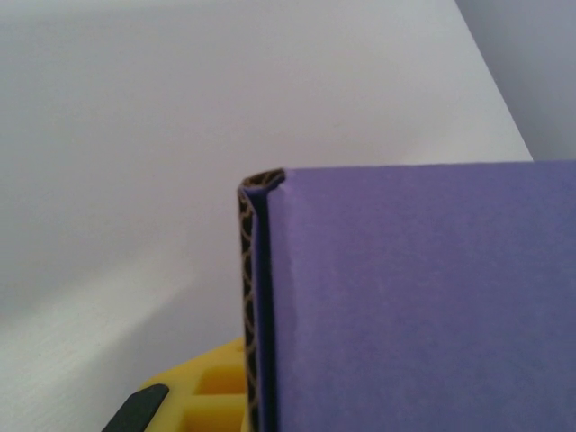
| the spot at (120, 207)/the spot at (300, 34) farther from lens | the spot at (300, 34) |
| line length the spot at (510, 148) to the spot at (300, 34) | 36.2 cm |
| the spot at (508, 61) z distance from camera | 52.2 cm |
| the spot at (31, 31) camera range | 16.6 cm |
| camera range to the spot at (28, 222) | 14.8 cm |
